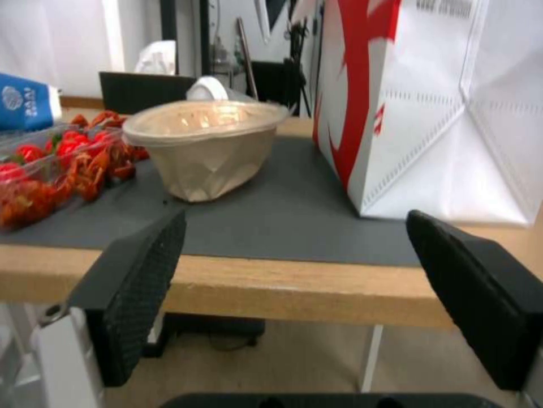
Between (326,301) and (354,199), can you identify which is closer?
(326,301)

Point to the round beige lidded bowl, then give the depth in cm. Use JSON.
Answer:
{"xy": [206, 145], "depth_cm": 25.8}

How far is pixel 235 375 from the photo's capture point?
104.9cm

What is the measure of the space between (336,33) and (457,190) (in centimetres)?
20.6

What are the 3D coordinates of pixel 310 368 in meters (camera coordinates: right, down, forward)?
(0.152, 0.495, 1.092)

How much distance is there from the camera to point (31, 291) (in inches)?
7.88

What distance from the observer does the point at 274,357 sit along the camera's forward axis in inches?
44.18

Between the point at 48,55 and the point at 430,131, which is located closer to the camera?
the point at 430,131

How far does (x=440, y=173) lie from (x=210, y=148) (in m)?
0.23

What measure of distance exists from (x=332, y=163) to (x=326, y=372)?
90.0 centimetres

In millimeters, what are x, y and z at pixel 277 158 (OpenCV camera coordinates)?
(8, -54, 443)

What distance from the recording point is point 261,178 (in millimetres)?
367

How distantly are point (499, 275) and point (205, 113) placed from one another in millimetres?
361

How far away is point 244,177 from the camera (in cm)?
32.0

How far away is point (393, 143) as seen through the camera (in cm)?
25.8

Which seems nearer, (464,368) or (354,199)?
(354,199)

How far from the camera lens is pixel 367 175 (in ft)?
0.87

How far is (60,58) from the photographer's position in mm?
752
